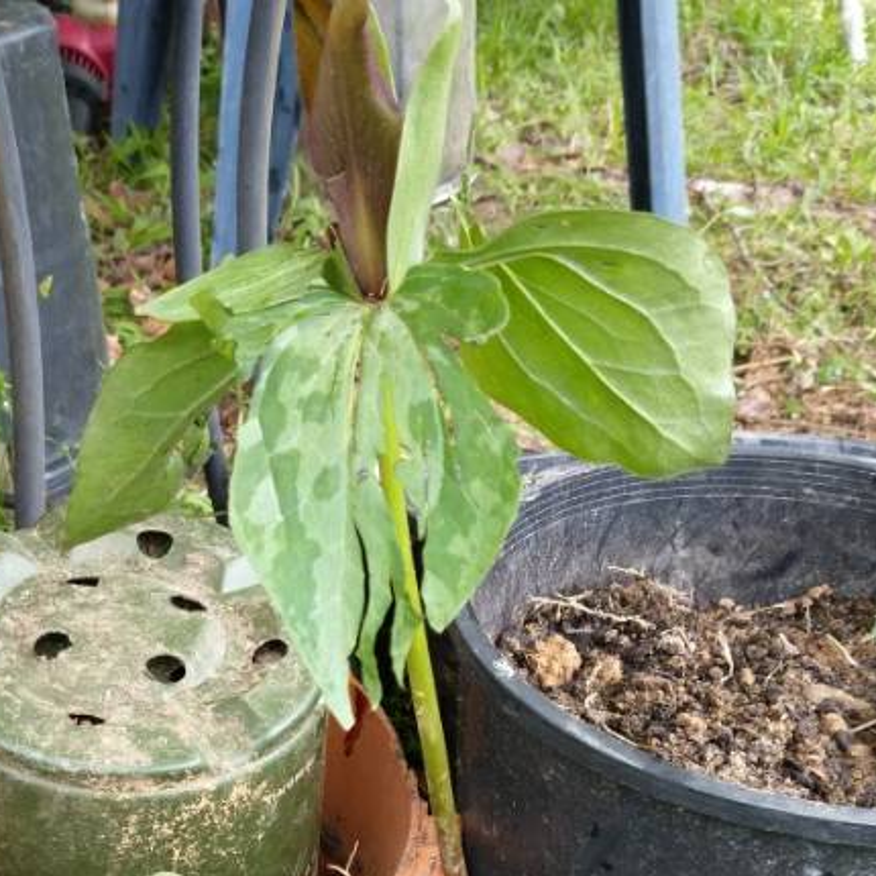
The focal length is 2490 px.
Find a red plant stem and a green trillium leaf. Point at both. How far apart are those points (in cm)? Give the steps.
Red plant stem: at (449, 838), depth ≈ 58.6 cm
Green trillium leaf: at (308, 491), depth ≈ 49.0 cm
Difference in the image plane ≈ 7.8 cm
Depth difference = 58.6 - 49.0 = 9.6 cm
Distance = √(difference in the image plane² + depth difference²) = √(7.8² + 9.6²) = 12.4 cm
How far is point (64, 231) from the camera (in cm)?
97.5
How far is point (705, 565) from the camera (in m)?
0.834
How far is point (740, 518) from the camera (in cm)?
82.6
